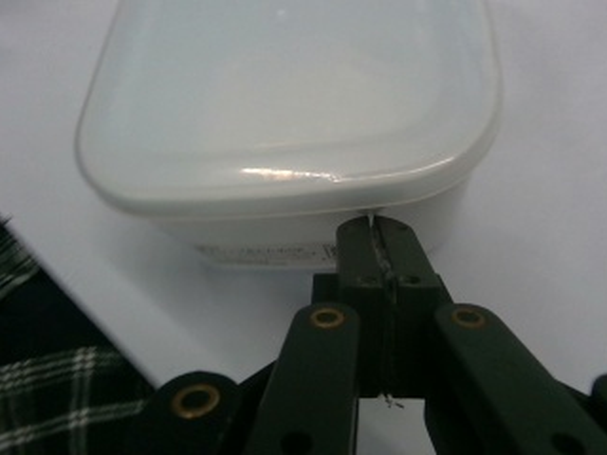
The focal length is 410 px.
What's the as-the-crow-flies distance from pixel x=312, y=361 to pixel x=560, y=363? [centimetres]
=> 10.8 centimetres.
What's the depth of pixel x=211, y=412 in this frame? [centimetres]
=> 5.4 centimetres.
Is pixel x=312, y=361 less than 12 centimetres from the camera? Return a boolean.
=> True
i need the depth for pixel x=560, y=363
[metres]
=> 0.126 metres.
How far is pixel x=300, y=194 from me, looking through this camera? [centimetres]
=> 10.8 centimetres.
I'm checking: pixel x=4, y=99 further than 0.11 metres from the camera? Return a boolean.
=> True
